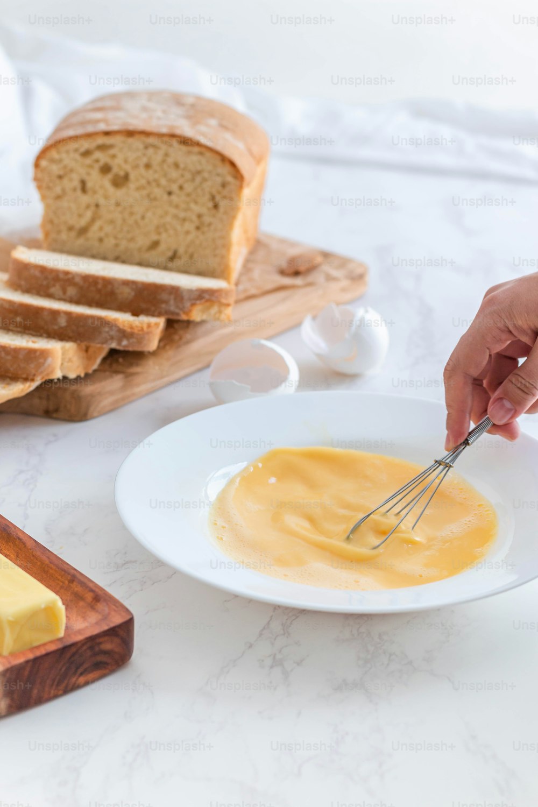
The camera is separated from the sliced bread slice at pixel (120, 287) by 691mm.
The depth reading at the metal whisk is 569mm.
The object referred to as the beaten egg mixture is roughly 119mm long.
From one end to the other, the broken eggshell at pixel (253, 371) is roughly 44mm.
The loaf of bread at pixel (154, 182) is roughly 102mm across.
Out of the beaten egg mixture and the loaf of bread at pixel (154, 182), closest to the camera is the beaten egg mixture.
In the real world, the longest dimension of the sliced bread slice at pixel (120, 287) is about 120mm.
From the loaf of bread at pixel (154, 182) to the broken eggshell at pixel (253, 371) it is 162mm.
